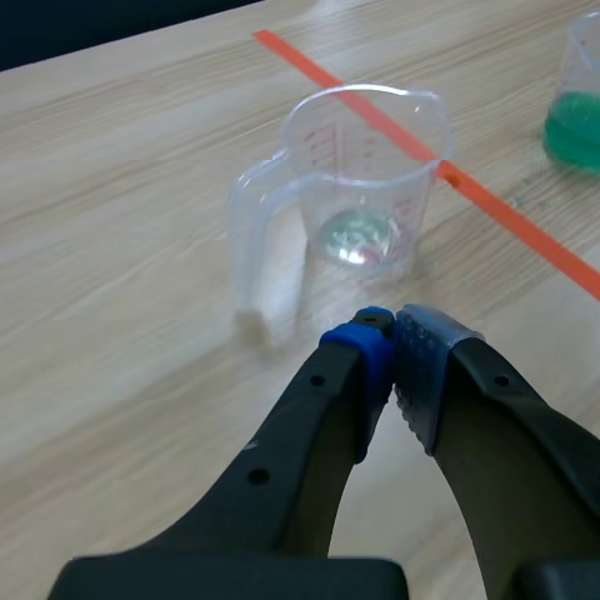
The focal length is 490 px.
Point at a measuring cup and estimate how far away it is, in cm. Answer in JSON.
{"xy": [359, 190], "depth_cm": 25.5}
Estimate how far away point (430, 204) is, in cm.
36.1
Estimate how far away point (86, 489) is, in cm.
23.5
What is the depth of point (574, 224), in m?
0.351
